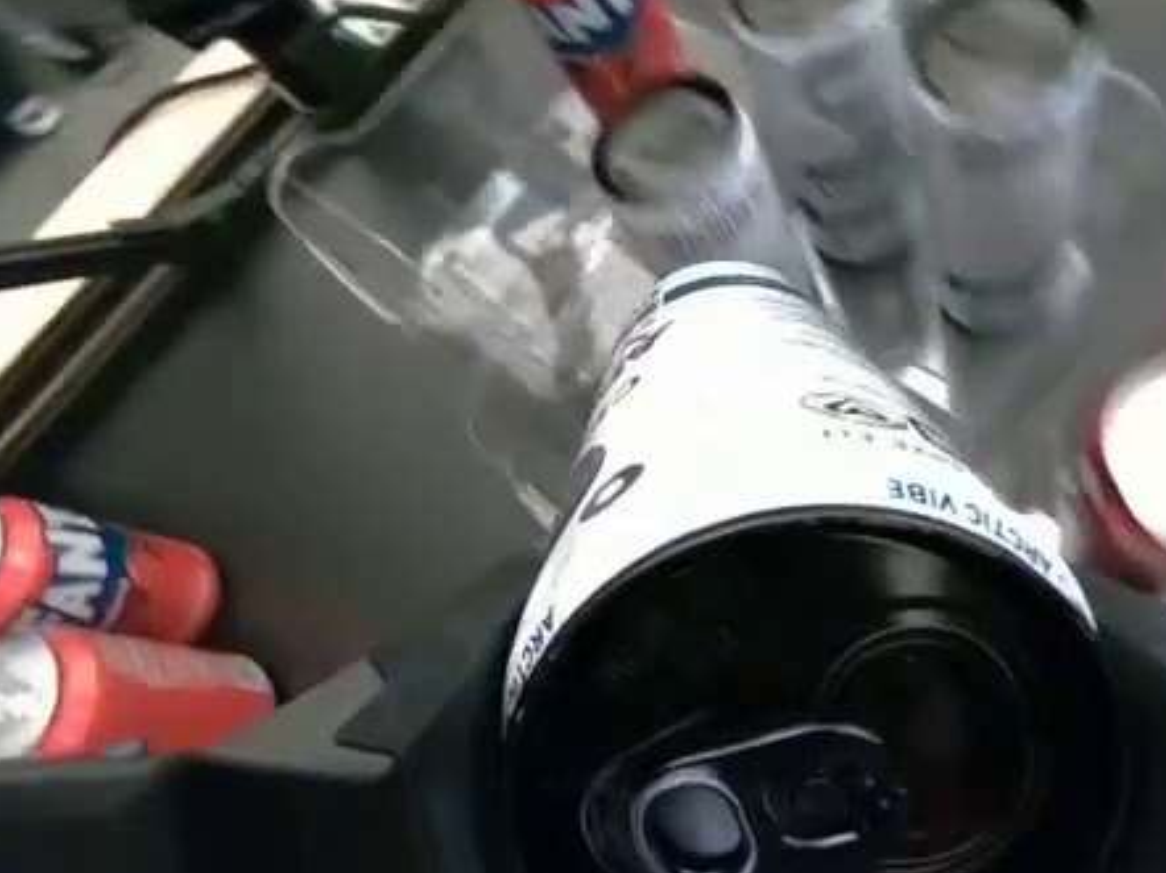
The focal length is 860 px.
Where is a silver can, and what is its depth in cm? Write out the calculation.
Position in the image: (1003, 51)
Edge pixels: (921, 157), (1092, 142)
Span in the image = √((1092 - 921)² + (157 - 142)²) = 172 px
Physical span ≈ 5.4 cm
Depth = focal length · physical span / span in the image = 860 · 5.4 / 172 = 27.0 cm
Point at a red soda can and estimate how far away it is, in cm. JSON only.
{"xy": [67, 694], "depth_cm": 33.9}
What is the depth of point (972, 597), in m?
0.067
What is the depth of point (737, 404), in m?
0.093
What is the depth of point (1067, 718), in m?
0.068
